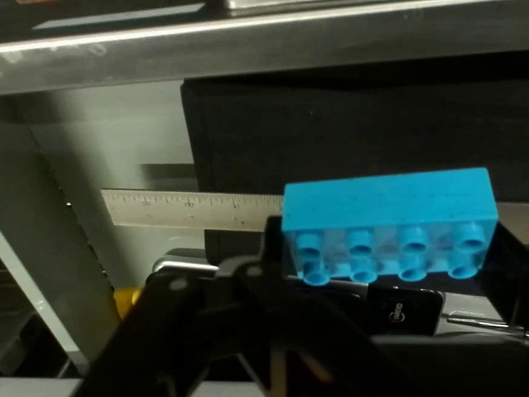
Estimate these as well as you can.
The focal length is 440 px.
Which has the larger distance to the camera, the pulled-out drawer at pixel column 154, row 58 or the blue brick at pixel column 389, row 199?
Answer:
the pulled-out drawer
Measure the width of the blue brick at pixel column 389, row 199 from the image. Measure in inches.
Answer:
1.4 in
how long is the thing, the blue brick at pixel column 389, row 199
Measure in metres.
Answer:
0.066 m
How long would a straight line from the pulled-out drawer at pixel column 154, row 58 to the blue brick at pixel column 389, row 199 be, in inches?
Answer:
4.4 in
